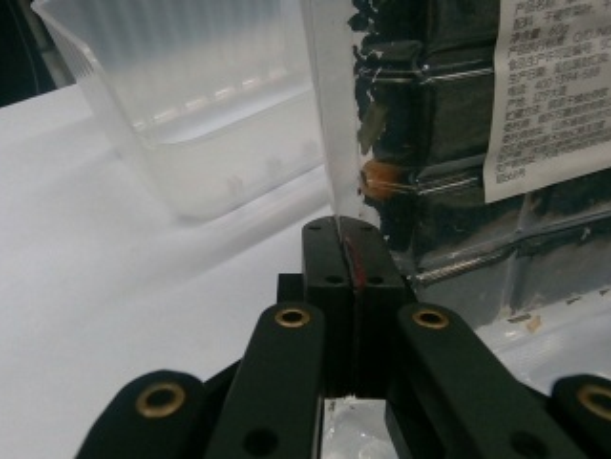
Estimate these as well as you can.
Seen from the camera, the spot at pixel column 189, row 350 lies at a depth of 17 centimetres.
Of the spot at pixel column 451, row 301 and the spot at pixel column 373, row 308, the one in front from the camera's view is the spot at pixel column 373, row 308.
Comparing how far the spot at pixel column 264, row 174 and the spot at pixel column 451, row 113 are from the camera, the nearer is the spot at pixel column 451, row 113.
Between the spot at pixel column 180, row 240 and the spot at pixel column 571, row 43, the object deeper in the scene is the spot at pixel column 180, row 240.
